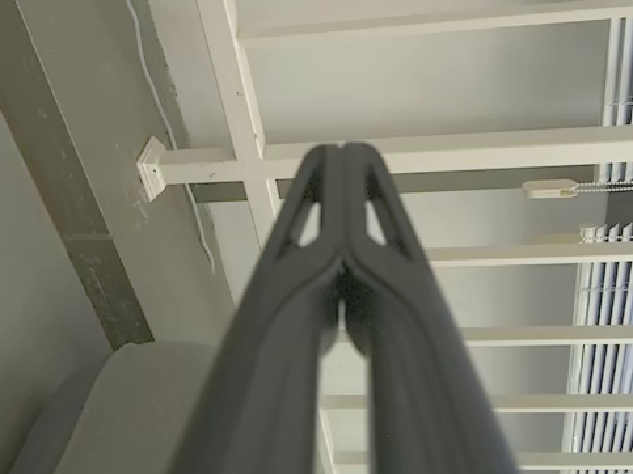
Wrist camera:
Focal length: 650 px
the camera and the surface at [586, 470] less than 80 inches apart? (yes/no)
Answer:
Yes.
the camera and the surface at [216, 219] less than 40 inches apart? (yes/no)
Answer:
No.
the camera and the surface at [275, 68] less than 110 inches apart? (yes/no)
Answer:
Yes.
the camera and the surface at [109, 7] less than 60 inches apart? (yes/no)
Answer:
Yes.
